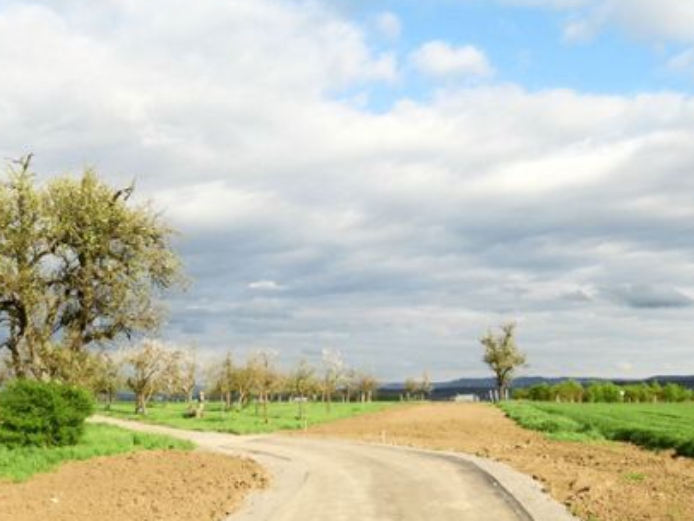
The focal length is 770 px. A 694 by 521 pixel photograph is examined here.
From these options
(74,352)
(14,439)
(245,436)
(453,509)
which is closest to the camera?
(453,509)

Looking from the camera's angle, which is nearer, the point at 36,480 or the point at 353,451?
the point at 36,480

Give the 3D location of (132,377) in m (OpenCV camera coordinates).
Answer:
(-21.29, 11.76, 77.41)

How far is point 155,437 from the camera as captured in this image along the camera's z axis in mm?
35856

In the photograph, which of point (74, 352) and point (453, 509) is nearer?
point (453, 509)

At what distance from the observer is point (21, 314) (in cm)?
3586

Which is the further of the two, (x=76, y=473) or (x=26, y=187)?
(x=26, y=187)

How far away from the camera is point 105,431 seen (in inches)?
1540

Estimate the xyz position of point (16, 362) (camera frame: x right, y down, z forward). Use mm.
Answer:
(-15209, 4735, 36110)

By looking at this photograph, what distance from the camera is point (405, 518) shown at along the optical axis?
16.6 metres

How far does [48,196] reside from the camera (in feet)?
122

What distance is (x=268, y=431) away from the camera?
4883 centimetres

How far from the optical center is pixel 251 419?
6355 centimetres

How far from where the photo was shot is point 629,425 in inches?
1639

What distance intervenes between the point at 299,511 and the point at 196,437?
27.0 meters

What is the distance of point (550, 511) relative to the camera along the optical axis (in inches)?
647

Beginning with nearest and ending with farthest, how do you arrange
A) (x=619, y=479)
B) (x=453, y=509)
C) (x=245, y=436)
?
(x=453, y=509)
(x=619, y=479)
(x=245, y=436)

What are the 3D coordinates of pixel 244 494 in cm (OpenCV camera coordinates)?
(-278, 637, 2081)

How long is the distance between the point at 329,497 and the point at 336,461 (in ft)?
28.2

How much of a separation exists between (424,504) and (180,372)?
63.9 m

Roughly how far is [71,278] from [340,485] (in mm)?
20741

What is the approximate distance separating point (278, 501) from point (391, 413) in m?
51.8

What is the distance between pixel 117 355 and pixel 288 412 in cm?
1808
